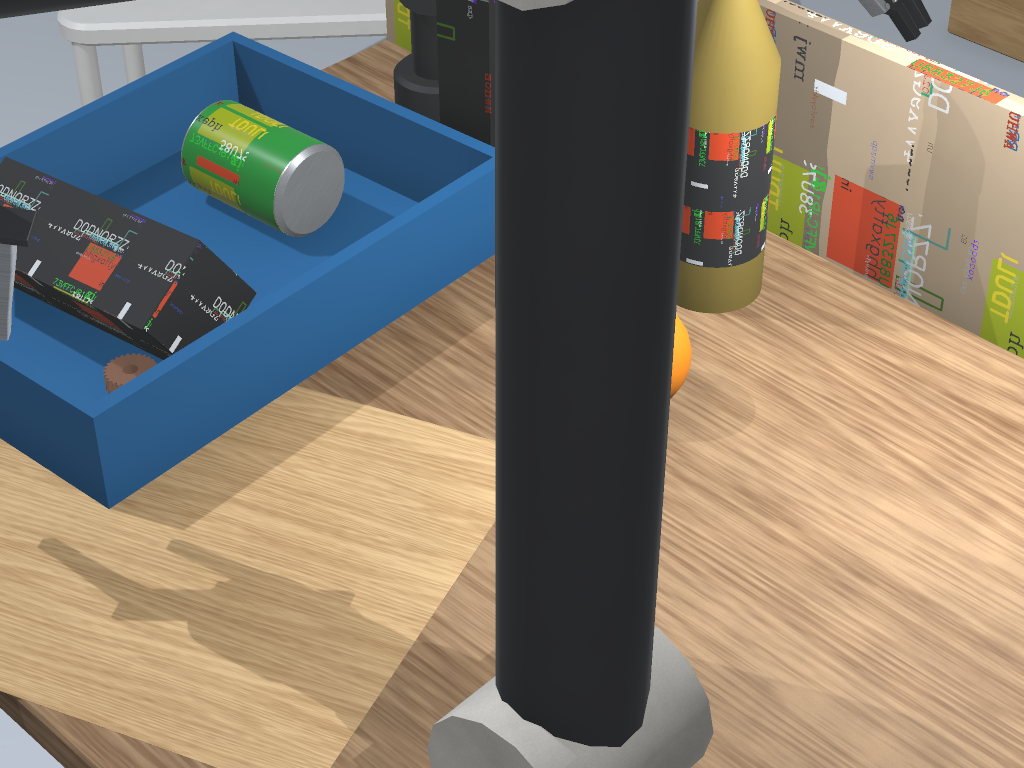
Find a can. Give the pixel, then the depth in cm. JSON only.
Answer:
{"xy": [263, 167], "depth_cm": 147.5}

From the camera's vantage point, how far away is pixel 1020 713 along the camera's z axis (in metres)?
1.13

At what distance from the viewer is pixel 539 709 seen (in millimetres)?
852

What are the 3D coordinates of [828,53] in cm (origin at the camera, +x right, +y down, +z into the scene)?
(22.4, -23.4, 141.5)

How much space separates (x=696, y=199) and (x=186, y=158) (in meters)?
0.40

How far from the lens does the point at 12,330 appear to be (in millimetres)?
1423

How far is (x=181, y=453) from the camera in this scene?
130.9cm

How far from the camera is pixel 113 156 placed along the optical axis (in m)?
1.56

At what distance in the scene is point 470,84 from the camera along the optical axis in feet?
4.86

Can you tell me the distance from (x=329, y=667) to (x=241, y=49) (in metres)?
0.63

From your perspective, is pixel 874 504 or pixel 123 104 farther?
pixel 123 104

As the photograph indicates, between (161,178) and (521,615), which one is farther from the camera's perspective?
(161,178)

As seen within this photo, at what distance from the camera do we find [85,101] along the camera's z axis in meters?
2.45

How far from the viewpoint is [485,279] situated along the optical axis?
1475 mm

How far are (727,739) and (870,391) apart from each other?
0.34 metres

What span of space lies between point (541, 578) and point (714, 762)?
13.58 inches

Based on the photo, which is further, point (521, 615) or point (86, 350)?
point (86, 350)

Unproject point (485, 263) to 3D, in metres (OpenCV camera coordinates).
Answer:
(-0.020, -0.090, 1.491)
